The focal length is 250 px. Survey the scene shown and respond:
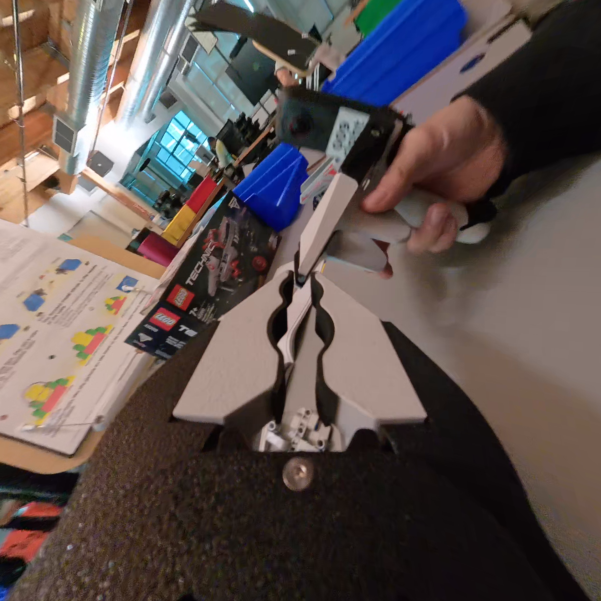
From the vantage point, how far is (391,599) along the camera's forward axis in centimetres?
3.7

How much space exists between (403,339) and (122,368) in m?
0.452

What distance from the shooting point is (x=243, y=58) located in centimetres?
412.0

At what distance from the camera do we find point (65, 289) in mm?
422

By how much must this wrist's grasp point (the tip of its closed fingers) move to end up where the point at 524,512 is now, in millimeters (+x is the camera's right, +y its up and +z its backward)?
(43, -55, 105)

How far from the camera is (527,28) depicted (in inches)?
13.72

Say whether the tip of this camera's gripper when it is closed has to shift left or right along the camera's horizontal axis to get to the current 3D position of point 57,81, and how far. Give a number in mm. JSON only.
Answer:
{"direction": "left", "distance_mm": 3623}

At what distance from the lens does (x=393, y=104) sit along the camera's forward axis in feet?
1.740

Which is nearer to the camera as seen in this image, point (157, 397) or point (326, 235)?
point (157, 397)

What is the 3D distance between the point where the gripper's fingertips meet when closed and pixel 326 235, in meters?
0.029

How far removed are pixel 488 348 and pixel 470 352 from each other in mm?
11

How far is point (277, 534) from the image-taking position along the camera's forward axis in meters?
0.042

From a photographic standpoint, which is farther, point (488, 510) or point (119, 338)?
point (119, 338)

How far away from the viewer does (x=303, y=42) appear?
40.37 inches

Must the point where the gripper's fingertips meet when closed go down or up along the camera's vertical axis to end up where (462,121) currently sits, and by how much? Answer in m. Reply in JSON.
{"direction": "up", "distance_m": 0.105}

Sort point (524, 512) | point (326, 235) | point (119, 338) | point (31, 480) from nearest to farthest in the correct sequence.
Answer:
point (524, 512)
point (326, 235)
point (119, 338)
point (31, 480)

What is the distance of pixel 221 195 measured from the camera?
2390 millimetres

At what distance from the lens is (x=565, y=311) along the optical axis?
6.02 inches

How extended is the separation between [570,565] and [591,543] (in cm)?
1.3

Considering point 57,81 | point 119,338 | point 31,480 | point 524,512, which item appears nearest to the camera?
point 524,512

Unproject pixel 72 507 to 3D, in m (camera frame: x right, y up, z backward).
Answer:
(-0.044, -0.040, -0.049)

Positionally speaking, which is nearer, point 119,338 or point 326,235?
point 326,235

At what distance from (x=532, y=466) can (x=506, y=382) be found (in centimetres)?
4.4

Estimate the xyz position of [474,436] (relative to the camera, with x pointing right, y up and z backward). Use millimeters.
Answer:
(41, -32, -60)

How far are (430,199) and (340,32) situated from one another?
6.544 metres

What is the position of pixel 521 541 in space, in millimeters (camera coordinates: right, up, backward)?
(39, -43, -45)

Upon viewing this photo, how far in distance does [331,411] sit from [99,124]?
22.720 feet
